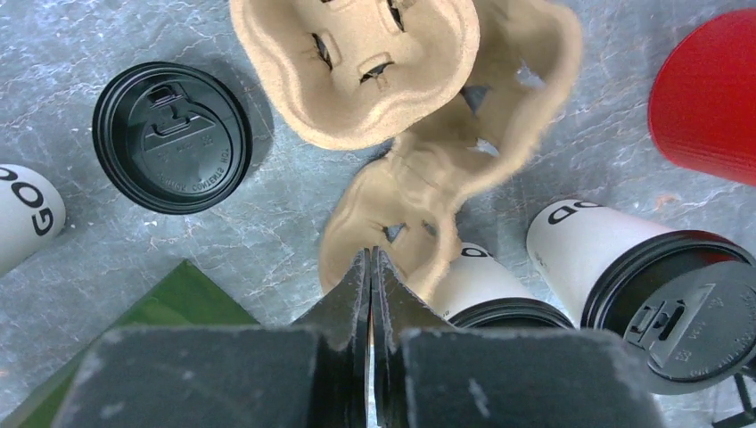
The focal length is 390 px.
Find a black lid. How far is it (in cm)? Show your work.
Location: (171, 131)
Edges: (94, 138), (251, 138)
Size in pixels = 251 - 94 = 157 px
Real size ~ 9.4 cm
Distance = focal length * real size / size in pixels = 390 * 9.4 / 157 = 23.4 cm
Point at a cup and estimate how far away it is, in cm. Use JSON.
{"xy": [32, 213], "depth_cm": 24.8}
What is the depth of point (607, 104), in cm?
26.5
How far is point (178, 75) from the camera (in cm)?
23.1
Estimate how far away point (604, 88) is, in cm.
26.1
